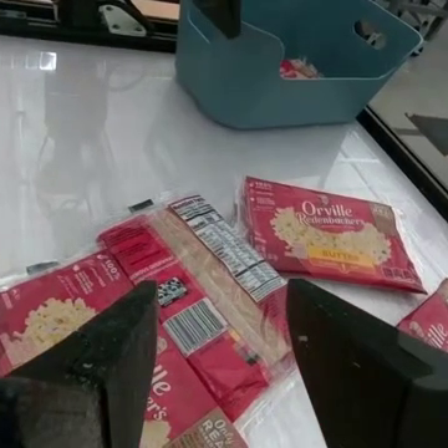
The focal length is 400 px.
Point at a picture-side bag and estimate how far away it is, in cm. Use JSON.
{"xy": [329, 237], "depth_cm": 35.6}
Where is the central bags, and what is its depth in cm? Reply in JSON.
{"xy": [217, 336], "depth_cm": 26.6}
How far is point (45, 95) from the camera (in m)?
0.41
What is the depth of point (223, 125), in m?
0.46
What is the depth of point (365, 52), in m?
0.53
